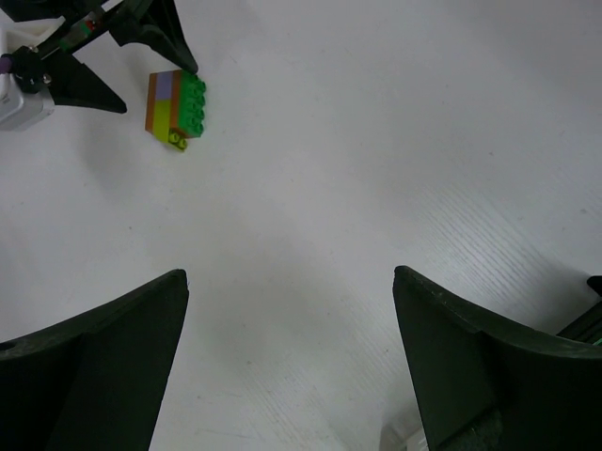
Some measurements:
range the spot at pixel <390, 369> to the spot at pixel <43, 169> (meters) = 0.46
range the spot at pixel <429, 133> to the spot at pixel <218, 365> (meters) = 0.30
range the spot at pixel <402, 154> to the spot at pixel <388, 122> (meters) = 0.03
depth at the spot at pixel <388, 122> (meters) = 0.35
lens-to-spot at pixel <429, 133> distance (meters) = 0.34
